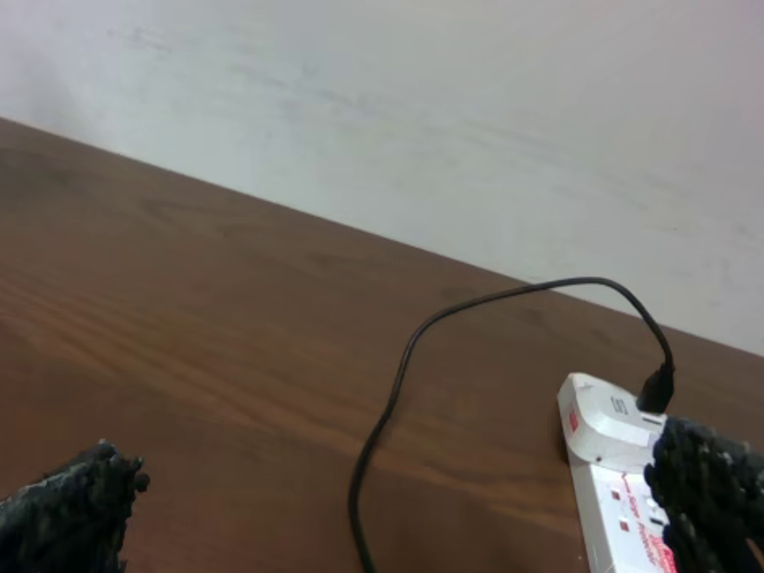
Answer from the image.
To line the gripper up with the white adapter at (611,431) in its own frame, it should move 142 mm right and 139 mm down.
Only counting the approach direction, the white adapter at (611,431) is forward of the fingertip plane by 182 mm.
